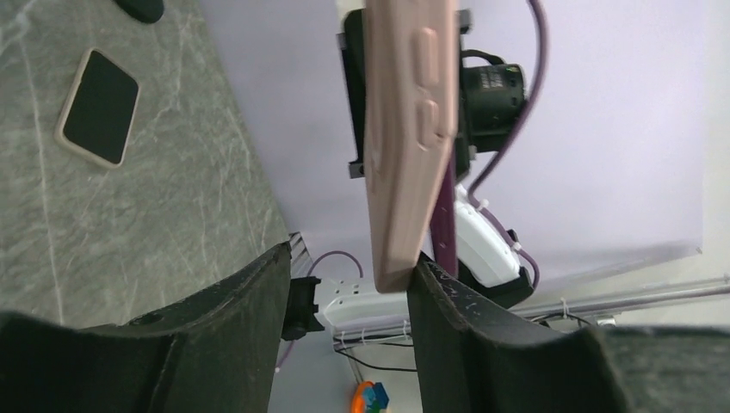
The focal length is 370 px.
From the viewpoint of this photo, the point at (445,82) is 7.6 centimeters away.
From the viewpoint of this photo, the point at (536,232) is 83.3 centimeters away.
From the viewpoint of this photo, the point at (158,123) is 55.7 centimeters away.
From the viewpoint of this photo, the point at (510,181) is 79.6 centimeters away.
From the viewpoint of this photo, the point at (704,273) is 83.8 centimeters away.
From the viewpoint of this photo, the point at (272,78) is 78.0 centimeters away.
